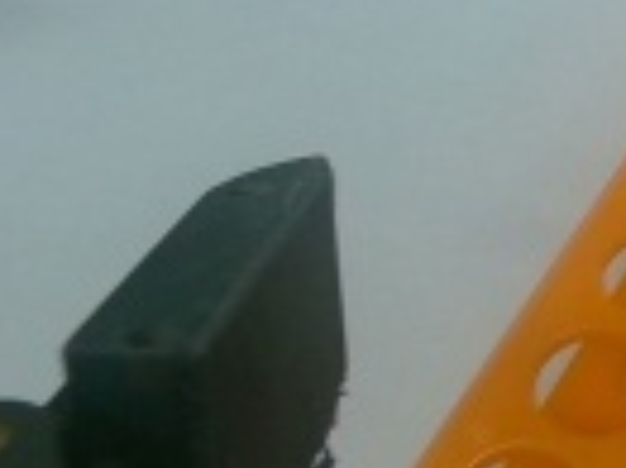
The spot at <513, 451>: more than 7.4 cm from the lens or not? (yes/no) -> yes
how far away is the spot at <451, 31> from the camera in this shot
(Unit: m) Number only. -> 0.300
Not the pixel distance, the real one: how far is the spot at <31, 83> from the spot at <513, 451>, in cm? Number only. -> 23.2
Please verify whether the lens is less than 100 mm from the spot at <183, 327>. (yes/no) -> yes
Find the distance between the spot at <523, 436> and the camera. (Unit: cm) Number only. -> 14.1
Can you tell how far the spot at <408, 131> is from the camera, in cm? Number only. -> 27.4
